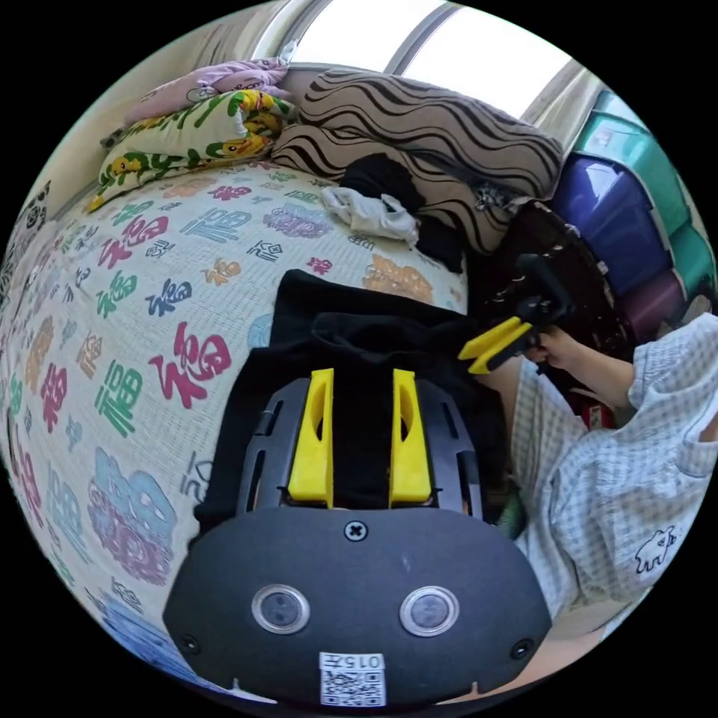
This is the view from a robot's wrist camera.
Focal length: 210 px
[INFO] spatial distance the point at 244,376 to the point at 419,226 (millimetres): 892
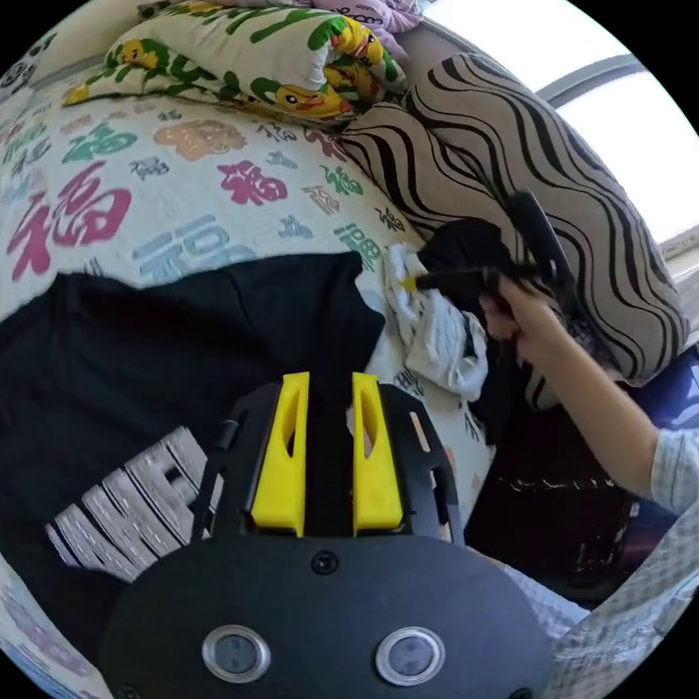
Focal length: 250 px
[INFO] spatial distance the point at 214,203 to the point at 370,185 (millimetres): 560
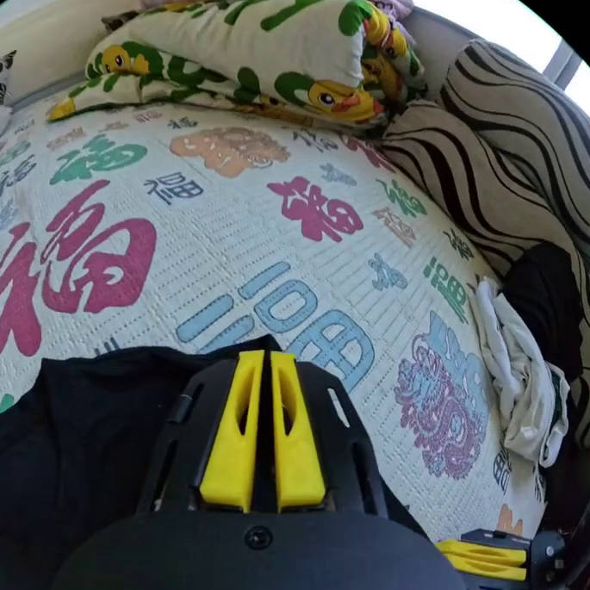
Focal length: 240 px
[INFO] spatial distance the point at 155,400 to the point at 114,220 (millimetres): 262
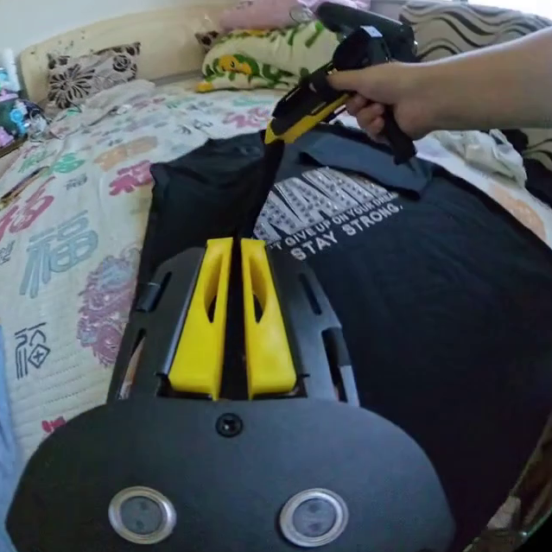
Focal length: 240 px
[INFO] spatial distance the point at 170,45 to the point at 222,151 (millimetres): 1982
